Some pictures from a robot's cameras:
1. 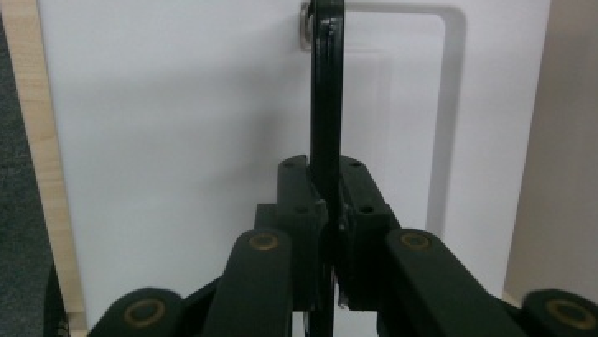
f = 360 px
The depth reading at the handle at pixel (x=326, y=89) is nine centimetres.
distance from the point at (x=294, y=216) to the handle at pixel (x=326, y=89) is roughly three centimetres
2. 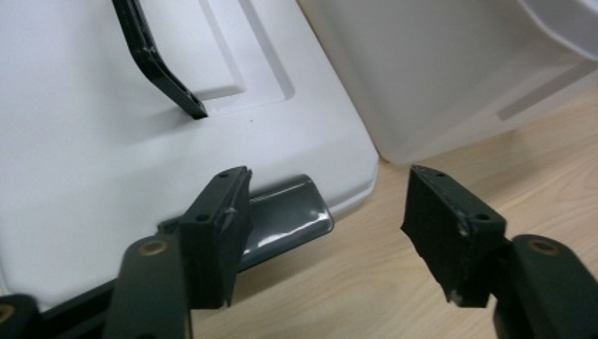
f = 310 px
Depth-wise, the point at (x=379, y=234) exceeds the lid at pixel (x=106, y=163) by five centimetres.
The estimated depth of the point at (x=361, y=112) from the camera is twenty-one centimetres.
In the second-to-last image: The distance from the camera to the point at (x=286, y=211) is eight centimetres.
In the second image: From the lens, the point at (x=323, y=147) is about eighteen centimetres away.
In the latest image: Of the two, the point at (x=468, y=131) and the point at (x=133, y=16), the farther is the point at (x=468, y=131).
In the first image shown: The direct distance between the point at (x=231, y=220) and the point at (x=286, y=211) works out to eleven centimetres.
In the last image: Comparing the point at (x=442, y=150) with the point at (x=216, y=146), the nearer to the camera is the point at (x=216, y=146).
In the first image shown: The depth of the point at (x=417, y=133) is nineteen centimetres.
